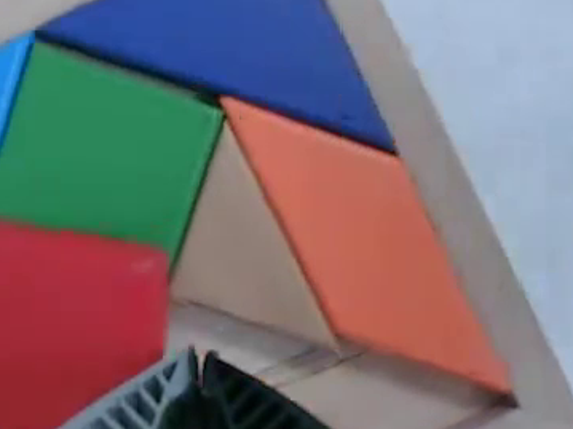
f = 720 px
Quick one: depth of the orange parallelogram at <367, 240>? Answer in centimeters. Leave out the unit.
13.1
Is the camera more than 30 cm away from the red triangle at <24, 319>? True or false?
False.
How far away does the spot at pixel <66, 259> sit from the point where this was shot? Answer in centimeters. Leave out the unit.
12.5
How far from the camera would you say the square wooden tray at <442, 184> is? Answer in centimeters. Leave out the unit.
13.3
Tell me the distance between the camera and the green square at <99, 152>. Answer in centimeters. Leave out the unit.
12.6
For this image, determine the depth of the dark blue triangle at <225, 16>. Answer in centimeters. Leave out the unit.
12.8
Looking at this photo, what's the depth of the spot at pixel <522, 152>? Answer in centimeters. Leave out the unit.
14.0
